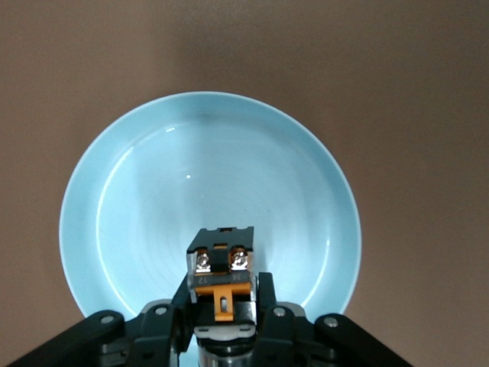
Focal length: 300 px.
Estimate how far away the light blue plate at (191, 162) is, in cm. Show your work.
Real span ≈ 17.7 cm
Edge pixels: (63, 205), (355, 206)
Span in pixels = √((355 − 63)² + (206 − 205)²) = 292 px
Distance = focal length × real span / span in pixels = 300 × 17.7 / 292 = 18.2 cm
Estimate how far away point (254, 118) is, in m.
0.18
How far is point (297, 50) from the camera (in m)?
0.18
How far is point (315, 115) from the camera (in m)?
0.19
